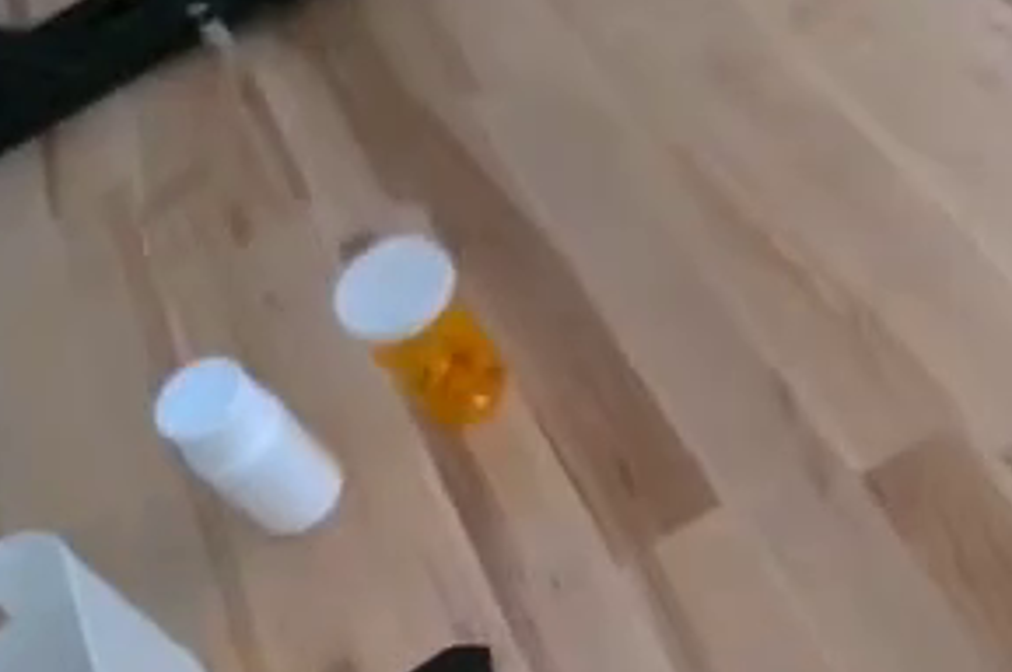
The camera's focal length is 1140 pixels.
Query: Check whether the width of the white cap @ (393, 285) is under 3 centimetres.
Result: No.
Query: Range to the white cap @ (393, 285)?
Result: 41.1 centimetres.
